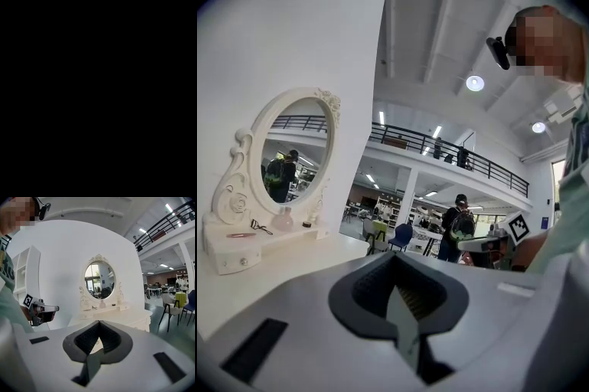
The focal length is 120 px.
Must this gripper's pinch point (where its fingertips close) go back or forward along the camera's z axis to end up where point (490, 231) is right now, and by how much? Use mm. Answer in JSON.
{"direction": "forward", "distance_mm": 156}

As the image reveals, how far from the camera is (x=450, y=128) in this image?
14.929 feet

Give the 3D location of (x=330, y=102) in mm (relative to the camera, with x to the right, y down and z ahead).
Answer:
(-354, -536, 503)

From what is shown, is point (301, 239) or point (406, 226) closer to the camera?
point (301, 239)

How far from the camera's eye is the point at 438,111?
3969 mm

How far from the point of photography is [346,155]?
39.17 inches

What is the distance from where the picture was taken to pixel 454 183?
11.270ft

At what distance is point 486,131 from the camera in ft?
12.623

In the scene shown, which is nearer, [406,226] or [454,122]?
[406,226]

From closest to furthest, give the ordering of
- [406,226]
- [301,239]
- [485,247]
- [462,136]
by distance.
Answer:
1. [485,247]
2. [301,239]
3. [406,226]
4. [462,136]

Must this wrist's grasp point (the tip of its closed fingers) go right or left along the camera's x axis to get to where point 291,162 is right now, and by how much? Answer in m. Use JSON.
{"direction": "left", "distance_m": 0.520}

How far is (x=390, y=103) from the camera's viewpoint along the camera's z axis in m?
4.080

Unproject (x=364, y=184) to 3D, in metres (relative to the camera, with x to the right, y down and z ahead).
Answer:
(-1.620, -0.647, 6.587)

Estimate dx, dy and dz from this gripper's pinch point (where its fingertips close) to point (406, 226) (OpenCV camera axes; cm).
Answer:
(32.1, 68.7, 265.7)

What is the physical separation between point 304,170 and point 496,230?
2.924 feet

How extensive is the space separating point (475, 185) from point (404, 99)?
4.277 m

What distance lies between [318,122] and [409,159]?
9.879 ft

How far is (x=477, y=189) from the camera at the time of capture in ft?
10.921

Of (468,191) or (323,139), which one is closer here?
(323,139)

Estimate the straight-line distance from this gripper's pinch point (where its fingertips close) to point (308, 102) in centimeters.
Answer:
73.0

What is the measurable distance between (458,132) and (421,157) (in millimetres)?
3117

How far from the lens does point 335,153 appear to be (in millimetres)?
791

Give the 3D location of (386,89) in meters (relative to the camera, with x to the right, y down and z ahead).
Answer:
(-0.224, -4.401, 3.798)

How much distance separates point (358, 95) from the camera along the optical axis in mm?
764

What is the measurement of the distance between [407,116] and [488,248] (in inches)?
231.61

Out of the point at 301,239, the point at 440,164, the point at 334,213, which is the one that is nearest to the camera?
the point at 301,239

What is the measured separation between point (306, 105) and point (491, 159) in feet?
19.639
